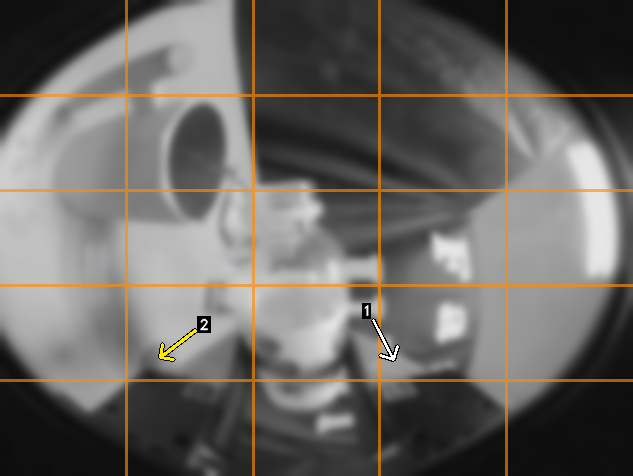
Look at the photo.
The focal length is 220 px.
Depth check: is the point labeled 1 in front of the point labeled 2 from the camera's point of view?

yes

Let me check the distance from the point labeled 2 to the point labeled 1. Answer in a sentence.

They're about 0.336 metres apart.

